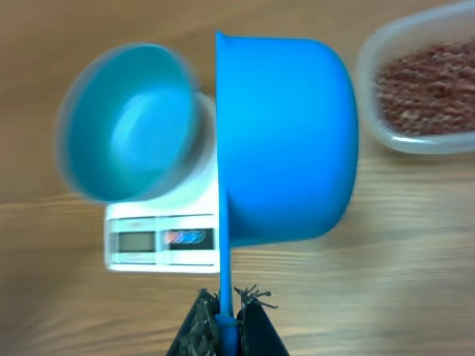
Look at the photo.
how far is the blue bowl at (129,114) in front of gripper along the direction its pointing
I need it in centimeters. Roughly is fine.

About 34 centimeters

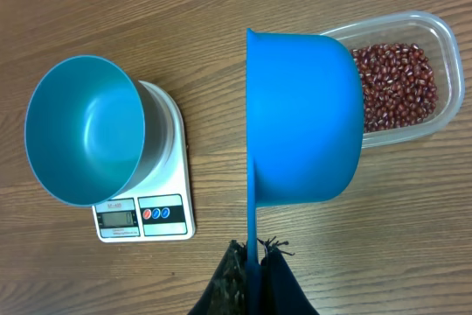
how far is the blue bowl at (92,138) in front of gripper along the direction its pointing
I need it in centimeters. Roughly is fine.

About 29 centimeters

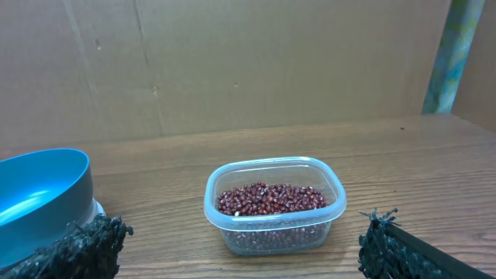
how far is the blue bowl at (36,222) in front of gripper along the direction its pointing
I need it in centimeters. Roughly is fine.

About 12 centimeters

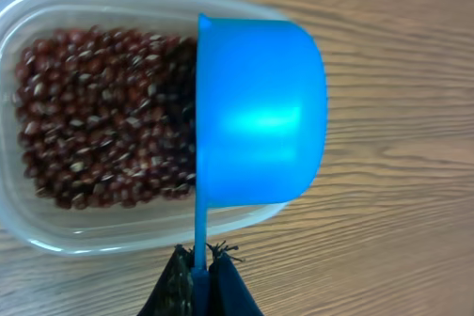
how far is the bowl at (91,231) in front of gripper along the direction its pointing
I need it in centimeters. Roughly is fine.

About 9 centimeters

